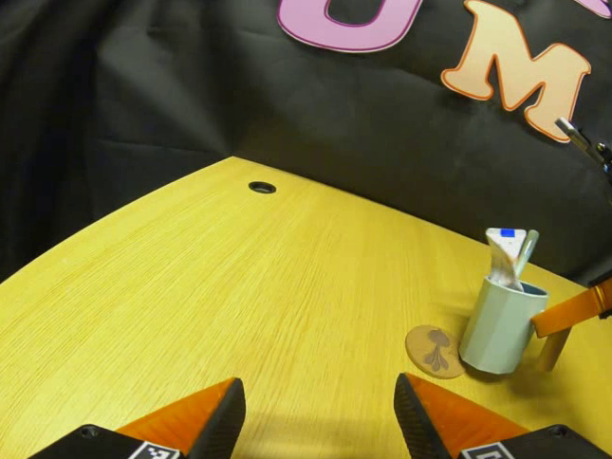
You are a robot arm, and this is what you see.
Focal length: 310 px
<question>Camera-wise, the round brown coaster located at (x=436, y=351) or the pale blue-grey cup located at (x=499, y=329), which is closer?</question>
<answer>The pale blue-grey cup.</answer>
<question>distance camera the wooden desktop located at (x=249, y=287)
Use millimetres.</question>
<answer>Approximately 330 millimetres.</answer>
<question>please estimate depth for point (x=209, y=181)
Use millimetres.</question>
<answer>Approximately 553 millimetres.</answer>
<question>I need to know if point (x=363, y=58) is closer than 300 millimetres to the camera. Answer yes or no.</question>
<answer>No.</answer>
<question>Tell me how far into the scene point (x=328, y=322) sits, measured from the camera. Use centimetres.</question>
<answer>Approximately 31.2 centimetres.</answer>
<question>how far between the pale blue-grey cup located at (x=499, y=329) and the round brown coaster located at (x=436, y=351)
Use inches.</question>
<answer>Approximately 3.3 inches.</answer>
